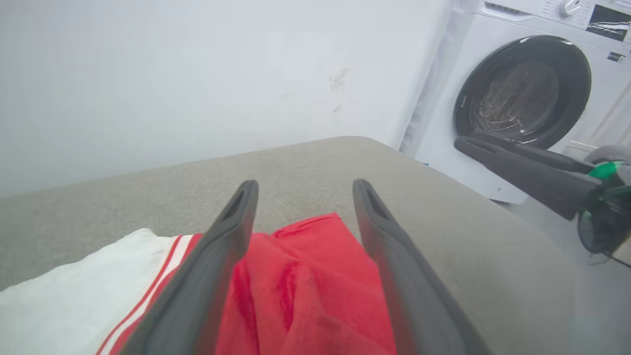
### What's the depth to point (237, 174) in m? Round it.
0.36 metres

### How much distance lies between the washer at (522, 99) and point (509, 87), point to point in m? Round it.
0.08 metres

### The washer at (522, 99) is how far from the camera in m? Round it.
0.82 metres

